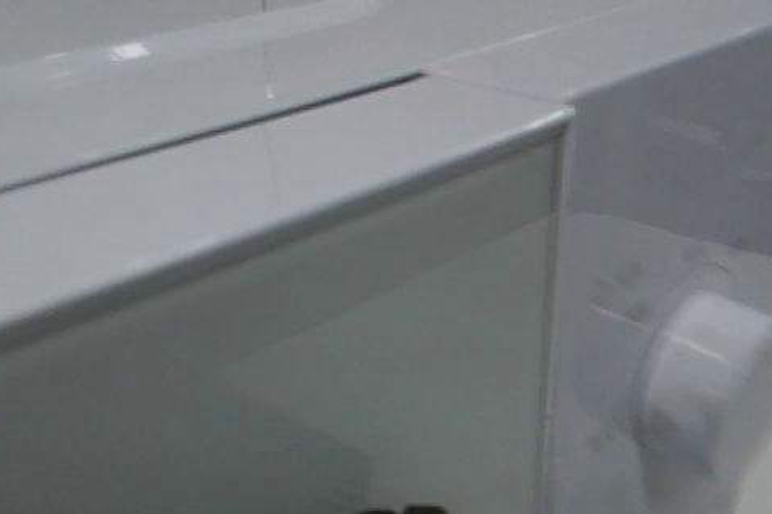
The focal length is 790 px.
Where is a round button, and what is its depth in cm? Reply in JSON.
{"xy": [718, 366], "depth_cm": 16.6}
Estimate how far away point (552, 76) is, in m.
0.14
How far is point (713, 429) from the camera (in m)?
0.17
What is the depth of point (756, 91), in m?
0.17
